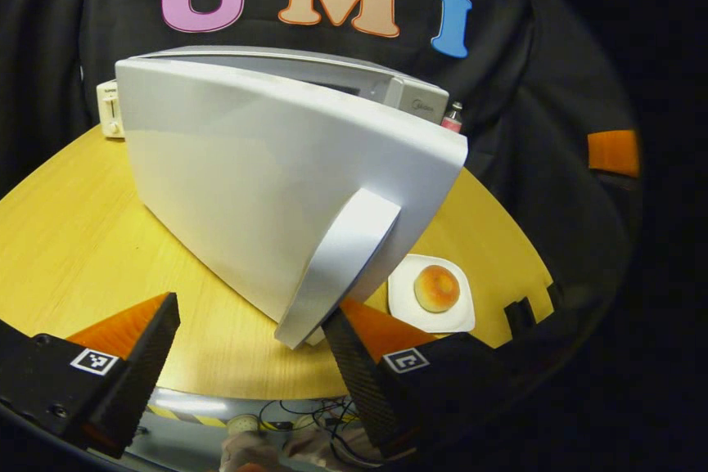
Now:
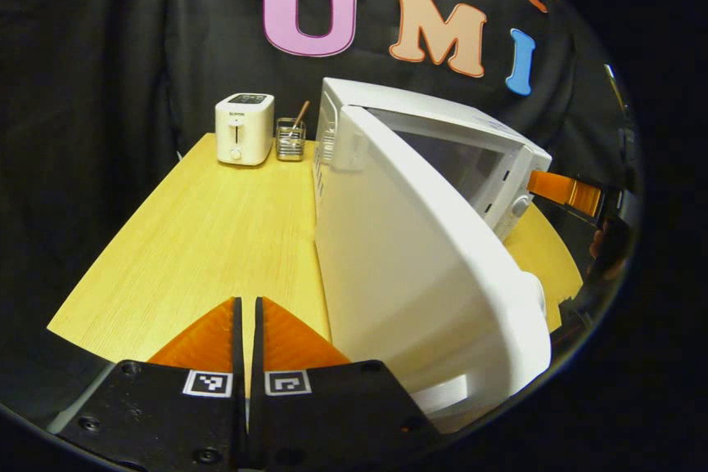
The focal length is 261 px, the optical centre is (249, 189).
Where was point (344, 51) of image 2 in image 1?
[235, 22]
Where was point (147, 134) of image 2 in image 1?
[61, 119]
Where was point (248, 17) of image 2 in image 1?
[151, 4]
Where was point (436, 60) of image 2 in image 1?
[336, 21]
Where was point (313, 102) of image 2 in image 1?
hidden
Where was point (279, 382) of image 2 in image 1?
on the gripper
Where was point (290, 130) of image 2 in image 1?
hidden
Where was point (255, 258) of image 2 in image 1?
[80, 215]
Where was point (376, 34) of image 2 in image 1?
[267, 2]
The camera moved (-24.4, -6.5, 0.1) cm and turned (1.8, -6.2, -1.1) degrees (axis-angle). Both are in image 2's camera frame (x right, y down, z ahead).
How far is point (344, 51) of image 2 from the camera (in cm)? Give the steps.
Match in image 1: (235, 22)
Lens distortion: too large to triangulate
Estimated depth ≈ 63.2 cm
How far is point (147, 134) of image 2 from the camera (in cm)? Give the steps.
Match in image 1: (61, 119)
Lens distortion: too large to triangulate
Estimated depth ≈ 79.0 cm
